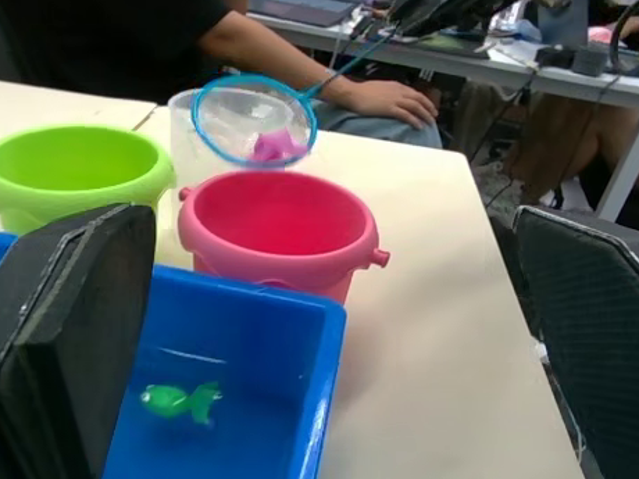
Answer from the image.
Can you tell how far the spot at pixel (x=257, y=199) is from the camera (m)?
0.364 metres or so.
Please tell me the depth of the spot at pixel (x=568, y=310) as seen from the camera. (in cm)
It's about 8.2 centimetres away.
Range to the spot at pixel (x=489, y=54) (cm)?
The depth is 120.8 centimetres.
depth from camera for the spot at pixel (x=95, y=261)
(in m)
Roughly 0.067 metres from the viewpoint.
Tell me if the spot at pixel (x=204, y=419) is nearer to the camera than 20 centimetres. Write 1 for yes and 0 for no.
0
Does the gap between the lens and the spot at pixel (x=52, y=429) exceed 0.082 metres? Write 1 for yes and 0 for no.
0
